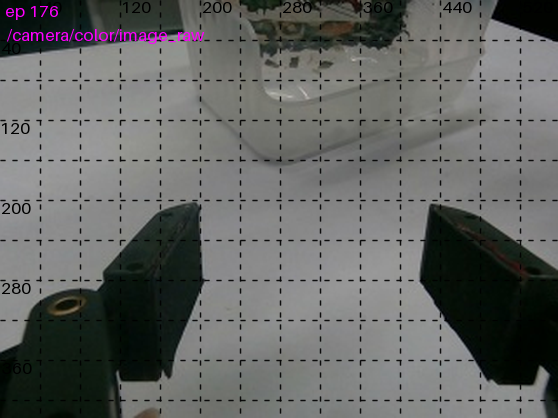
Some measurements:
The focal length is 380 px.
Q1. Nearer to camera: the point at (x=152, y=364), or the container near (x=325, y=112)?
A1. point at (x=152, y=364)

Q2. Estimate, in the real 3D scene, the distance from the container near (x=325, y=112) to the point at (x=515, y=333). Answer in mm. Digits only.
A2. 197

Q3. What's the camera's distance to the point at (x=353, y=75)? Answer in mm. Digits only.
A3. 345

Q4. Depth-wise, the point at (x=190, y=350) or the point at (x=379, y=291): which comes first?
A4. point at (x=190, y=350)

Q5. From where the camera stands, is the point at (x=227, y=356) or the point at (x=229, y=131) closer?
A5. point at (x=227, y=356)

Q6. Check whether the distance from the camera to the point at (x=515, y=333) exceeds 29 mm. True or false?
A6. True

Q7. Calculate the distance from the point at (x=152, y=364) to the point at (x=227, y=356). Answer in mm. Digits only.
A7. 102

